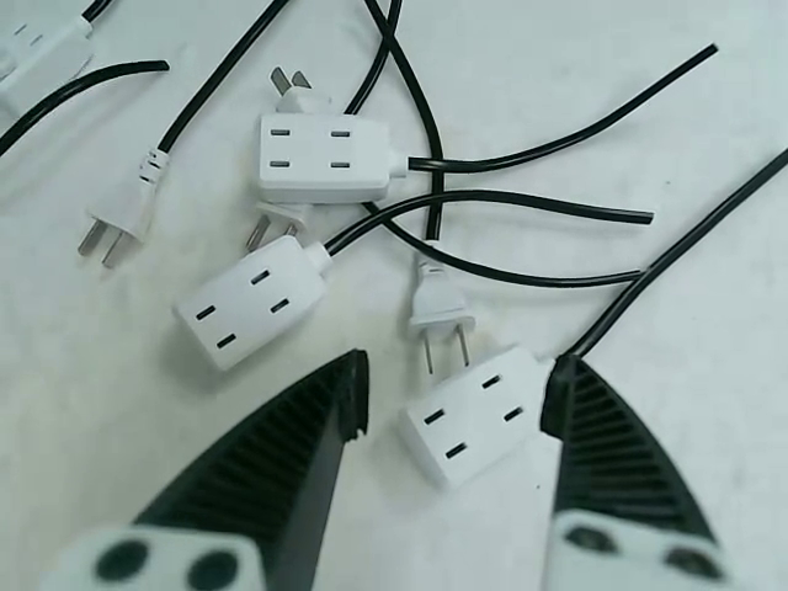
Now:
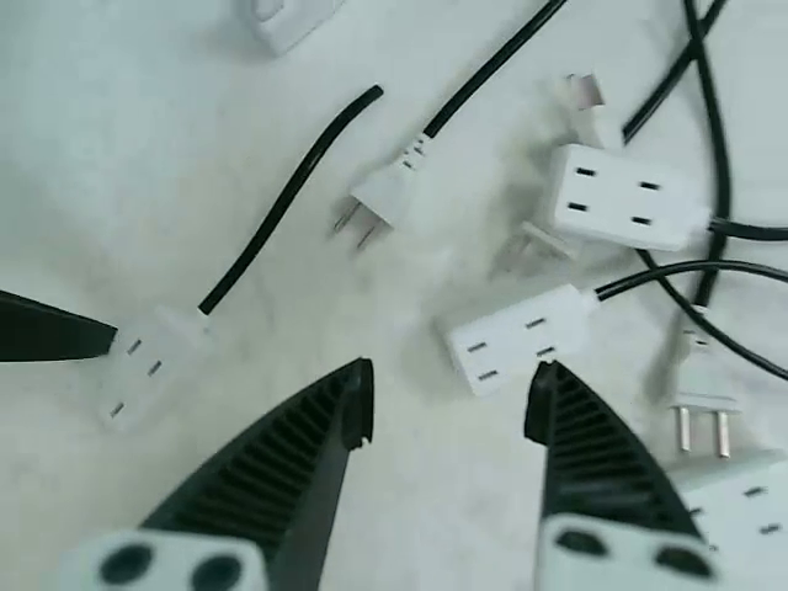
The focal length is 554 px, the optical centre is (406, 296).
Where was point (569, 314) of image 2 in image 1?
[294, 263]
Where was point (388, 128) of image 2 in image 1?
[130, 156]
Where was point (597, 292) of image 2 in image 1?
[327, 247]
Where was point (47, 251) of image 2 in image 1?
out of view
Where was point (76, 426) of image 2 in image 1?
out of view
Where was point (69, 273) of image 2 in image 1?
out of view
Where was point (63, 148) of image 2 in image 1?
out of view
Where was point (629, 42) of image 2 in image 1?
[336, 49]
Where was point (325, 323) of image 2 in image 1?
[78, 344]
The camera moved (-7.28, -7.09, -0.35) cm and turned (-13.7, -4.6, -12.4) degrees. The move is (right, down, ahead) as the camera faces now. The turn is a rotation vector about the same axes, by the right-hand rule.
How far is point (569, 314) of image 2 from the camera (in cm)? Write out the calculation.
In image 1: (294, 263)
Lens distortion: small
With the camera's turn undone = (294, 263) rotated by (13.7, 4.6, 12.4) degrees = (360, 108)
Shift in x = 360 - 569 = -209 px
Pixels from centre = 360 - 406 = -46 px
Depth = (focal length * move right - pixels from centre * move ahead) / shift = (554 * (-7.28) - (-46) * (-0.35)) / (-209) = (-4033.12 - 16.1) / (-209) = -4049.22 / (-209) = 19.4 cm
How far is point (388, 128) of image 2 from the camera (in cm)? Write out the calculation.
In image 1: (130, 156)
Lens distortion: small
With the camera's turn undone = (130, 156) rotated by (13.7, 4.6, 12.4) degrees = (211, -46)
Shift in x = 211 - 388 = -177 px
Pixels from centre = 211 - 406 = -195 px
Depth = (focal length * move right - pixels from centre * move ahead) / shift = (554 * (-7.28) - (-195) * (-0.35)) / (-177) = (-4033.12 - 68.25) / (-177) = -4101.37 / (-177) = 23.2 cm
